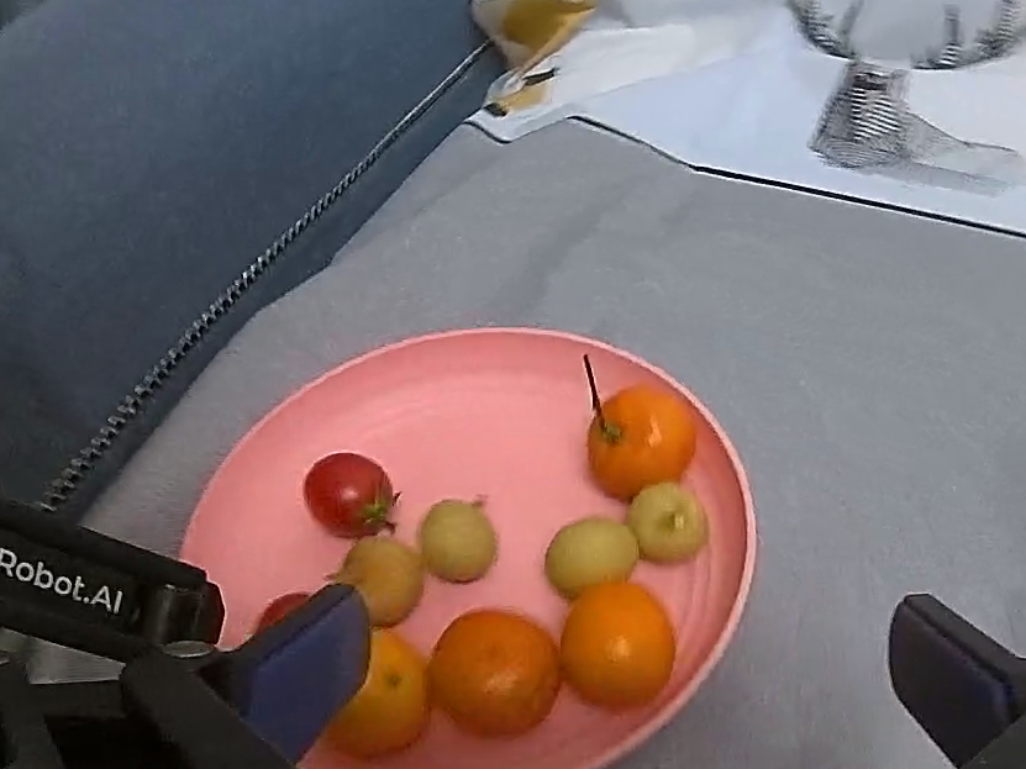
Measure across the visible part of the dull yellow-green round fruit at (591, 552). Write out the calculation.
Physical size ~ 3.1 cm
Endpoints: (545, 570), (634, 537)
Size in the image = sqrt((634 - 545)**2 + (570 - 537)**2) = 95 px
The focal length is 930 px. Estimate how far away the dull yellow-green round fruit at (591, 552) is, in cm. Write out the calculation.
Depth = focal length * physical size / size in the image = 930 * 3.1 / 95 = 30.3 cm
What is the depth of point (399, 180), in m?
0.509
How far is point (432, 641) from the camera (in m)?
0.294
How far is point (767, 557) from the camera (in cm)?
31.7
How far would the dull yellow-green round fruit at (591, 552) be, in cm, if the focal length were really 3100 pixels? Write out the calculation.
Depth = focal length * physical size / size in the image = 3100 * 3.1 / 95 = 101.2 cm
